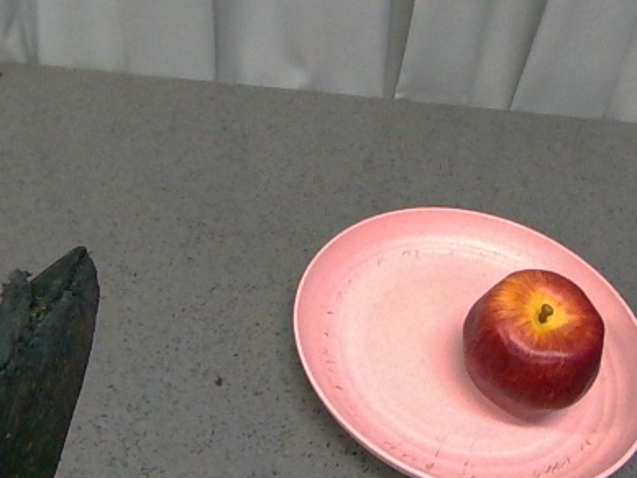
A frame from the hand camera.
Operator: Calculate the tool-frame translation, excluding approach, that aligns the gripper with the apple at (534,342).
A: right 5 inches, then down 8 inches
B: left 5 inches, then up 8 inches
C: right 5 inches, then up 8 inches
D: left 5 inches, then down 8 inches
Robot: A: right 5 inches, then down 8 inches
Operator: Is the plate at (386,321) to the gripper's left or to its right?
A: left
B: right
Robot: B: right
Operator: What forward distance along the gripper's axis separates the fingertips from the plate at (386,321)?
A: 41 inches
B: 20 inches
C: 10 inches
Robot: C: 10 inches
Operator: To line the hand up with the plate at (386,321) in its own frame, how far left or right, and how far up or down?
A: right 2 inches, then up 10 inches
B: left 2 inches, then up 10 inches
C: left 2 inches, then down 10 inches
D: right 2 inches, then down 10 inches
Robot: D: right 2 inches, then down 10 inches
